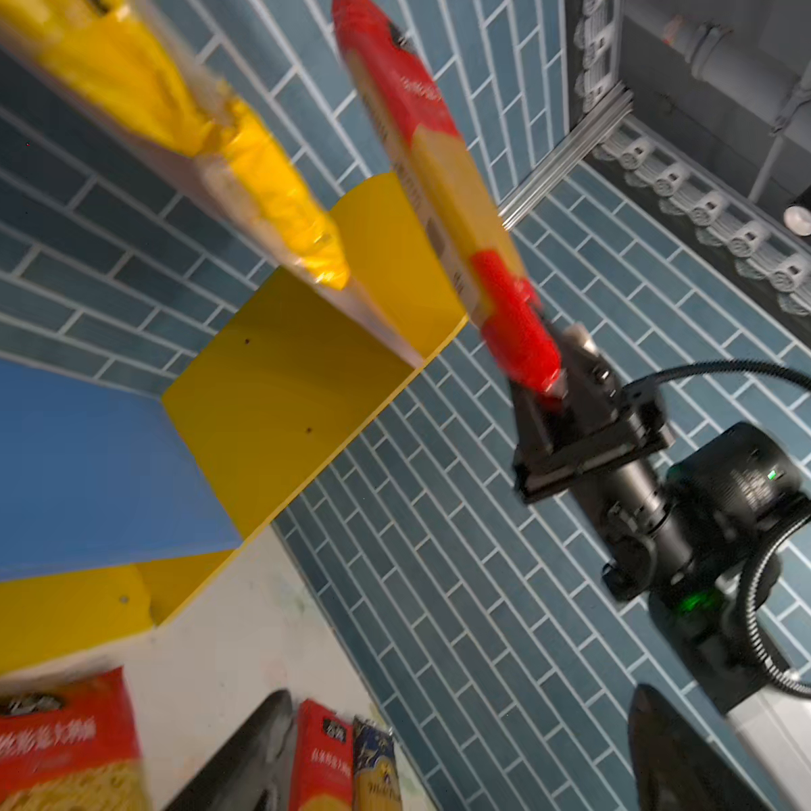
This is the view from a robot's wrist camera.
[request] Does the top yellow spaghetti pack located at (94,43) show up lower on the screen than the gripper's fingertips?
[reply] No.
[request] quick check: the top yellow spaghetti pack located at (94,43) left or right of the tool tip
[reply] Left!
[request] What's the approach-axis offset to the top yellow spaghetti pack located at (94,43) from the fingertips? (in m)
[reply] It's 0.079m.
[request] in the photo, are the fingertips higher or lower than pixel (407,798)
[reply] The fingertips are higher in the photo.
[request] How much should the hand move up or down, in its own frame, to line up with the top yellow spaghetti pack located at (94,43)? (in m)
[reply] Go 0.119m up.
